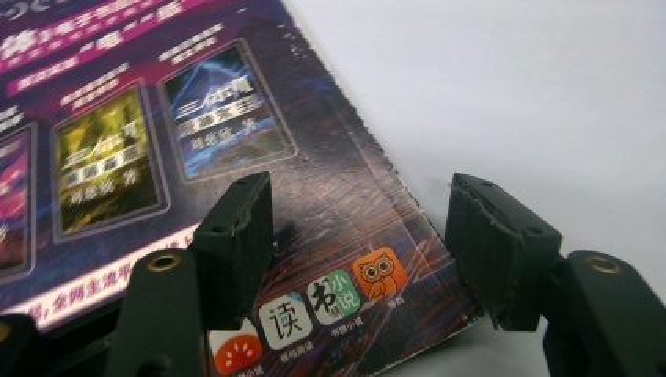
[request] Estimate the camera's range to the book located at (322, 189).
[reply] Around 0.098 m
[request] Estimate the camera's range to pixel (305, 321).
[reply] Around 0.083 m
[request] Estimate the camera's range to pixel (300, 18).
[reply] Around 0.167 m
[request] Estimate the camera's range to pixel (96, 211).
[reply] Around 0.114 m
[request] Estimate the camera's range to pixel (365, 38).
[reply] Around 0.156 m
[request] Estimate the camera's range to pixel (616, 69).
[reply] Around 0.132 m
